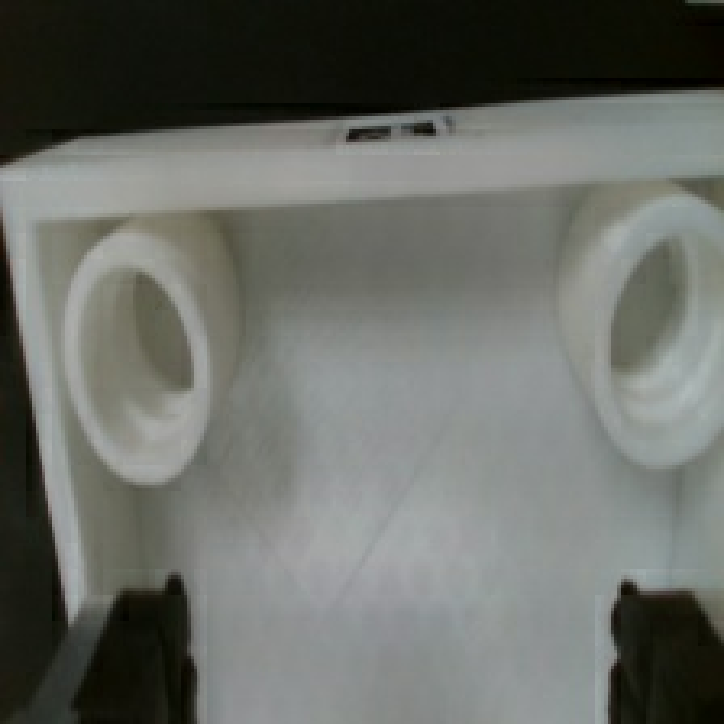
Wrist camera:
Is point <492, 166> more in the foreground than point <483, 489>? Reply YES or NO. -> YES
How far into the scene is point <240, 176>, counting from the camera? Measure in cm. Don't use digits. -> Twelve centimetres
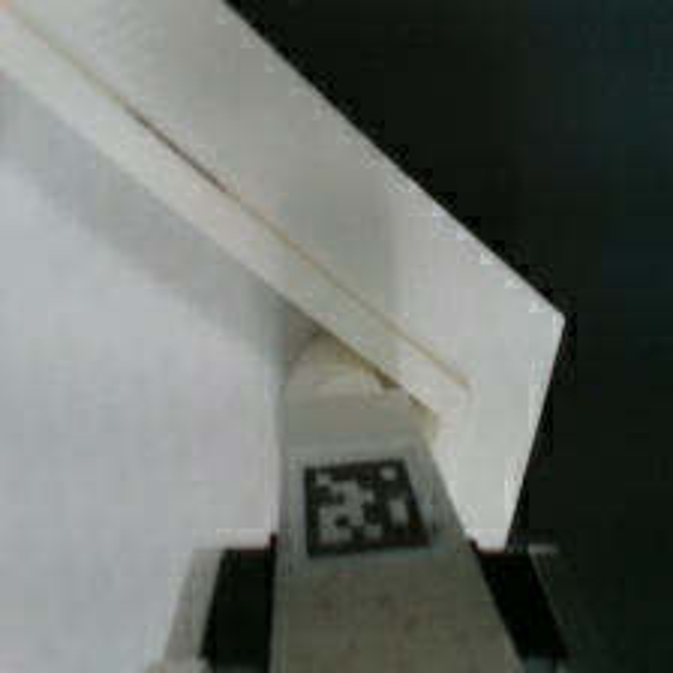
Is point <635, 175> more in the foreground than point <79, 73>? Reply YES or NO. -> NO
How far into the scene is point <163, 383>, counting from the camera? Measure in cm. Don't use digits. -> Fourteen centimetres
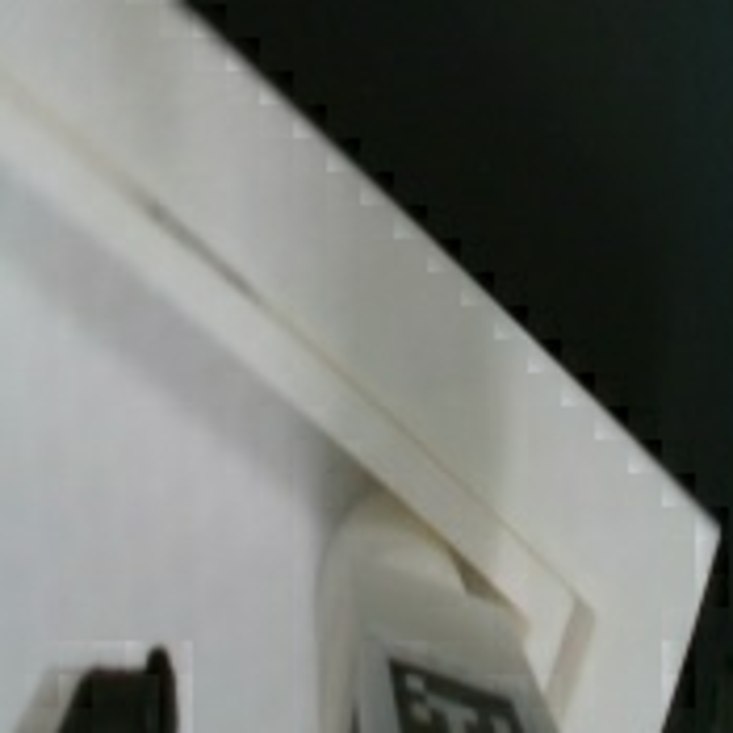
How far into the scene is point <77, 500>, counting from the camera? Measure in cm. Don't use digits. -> Fourteen centimetres
